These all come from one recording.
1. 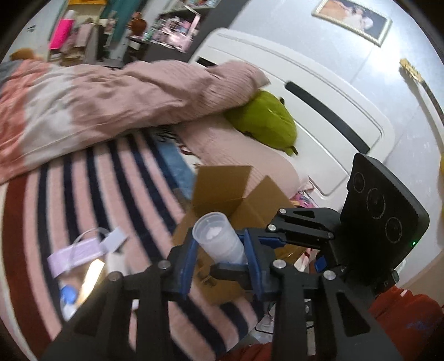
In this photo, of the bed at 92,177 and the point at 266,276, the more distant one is the bed at 92,177.
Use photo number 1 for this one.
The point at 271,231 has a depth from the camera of 13.4 cm.
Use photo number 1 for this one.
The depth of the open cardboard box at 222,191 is 29.6 cm.
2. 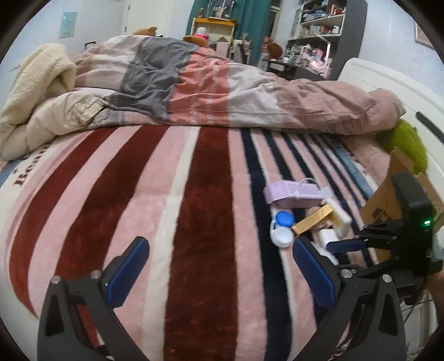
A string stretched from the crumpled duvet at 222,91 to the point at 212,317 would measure 48.0 cm.
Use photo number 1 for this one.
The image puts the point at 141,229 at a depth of 29.9 cm.
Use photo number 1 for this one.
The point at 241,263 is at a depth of 10.6 cm.
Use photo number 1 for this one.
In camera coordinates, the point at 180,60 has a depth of 107.8 cm.
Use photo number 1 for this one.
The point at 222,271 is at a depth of 9.8 cm.
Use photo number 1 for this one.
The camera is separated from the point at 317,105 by 64.3 cm.
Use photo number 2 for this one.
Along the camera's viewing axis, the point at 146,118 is 37.5 cm out.
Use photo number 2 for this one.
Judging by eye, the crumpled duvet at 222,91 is 41.2 cm from the camera.
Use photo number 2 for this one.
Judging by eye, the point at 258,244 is 20.7 cm from the camera.
